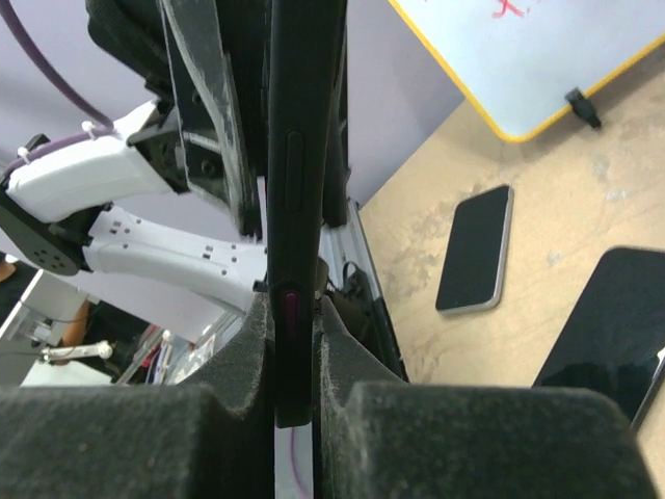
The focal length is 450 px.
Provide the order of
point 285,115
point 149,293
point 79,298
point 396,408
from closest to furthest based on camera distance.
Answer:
point 396,408 < point 285,115 < point 149,293 < point 79,298

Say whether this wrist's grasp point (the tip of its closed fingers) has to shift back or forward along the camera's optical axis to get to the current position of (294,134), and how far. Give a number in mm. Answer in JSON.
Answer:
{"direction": "back", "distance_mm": 61}

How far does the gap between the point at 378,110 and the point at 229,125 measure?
580 mm

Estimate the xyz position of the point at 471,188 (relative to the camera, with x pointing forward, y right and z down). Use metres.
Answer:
(0.546, 0.162, -0.072)

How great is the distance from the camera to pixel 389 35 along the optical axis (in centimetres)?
64.0

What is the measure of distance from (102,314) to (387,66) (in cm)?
132.2

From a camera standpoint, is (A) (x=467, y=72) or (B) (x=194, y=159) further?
(A) (x=467, y=72)

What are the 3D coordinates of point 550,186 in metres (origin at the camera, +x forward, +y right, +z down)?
(0.449, 0.208, -0.060)

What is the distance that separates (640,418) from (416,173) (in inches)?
17.31

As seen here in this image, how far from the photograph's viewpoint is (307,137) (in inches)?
3.50

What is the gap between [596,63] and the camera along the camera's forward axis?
1.402ft

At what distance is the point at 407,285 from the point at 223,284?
0.711 ft

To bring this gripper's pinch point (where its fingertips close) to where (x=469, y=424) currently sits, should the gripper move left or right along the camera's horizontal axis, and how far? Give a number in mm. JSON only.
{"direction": "right", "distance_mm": 22}

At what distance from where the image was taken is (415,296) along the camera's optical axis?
1.722 feet

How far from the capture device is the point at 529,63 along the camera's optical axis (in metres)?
0.45

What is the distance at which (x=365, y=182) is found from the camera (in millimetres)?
773

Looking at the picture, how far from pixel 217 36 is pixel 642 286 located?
0.32 meters

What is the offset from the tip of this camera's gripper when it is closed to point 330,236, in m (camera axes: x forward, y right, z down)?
(0.615, 0.008, -0.039)

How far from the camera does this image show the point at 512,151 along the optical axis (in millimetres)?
521

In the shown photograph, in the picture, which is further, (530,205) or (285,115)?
(530,205)

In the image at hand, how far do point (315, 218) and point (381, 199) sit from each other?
0.62 m

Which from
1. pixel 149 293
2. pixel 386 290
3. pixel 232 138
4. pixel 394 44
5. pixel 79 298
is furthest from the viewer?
pixel 79 298

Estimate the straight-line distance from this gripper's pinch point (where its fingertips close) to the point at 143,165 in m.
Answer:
0.25

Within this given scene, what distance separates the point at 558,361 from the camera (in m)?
0.34

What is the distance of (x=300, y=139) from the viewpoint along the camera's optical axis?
8.9 cm

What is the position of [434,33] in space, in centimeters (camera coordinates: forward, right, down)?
(48.3, 10.6, -22.6)

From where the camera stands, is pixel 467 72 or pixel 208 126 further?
pixel 467 72
